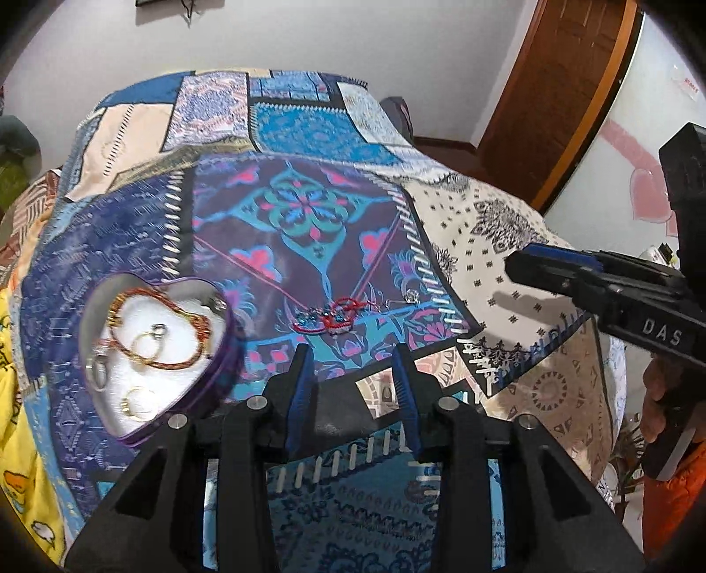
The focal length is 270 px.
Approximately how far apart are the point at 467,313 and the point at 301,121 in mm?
490

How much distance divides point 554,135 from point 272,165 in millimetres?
1845

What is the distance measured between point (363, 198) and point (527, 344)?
0.184m

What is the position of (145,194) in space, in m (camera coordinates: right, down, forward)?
(-0.181, -0.078, 0.173)

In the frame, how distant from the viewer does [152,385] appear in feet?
0.320

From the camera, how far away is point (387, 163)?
0.428 metres

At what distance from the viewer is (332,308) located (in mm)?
185

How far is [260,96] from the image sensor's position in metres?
0.459

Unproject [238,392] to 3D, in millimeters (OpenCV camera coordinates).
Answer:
(-64, 59, 131)

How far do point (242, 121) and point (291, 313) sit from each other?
17.90 inches

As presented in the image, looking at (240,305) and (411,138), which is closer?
(240,305)

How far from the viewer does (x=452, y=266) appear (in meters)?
0.237

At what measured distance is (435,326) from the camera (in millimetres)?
199

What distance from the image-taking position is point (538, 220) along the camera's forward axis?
29.2 centimetres

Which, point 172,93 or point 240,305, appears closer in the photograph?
point 240,305

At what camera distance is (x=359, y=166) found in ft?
1.167

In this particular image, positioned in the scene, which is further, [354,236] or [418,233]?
[418,233]

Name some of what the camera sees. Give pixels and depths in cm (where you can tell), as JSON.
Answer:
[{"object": "wooden door", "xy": [552, 88]}, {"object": "purple heart-shaped box", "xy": [225, 348], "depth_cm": 11.9}, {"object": "braided red-gold bracelet", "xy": [177, 335]}]
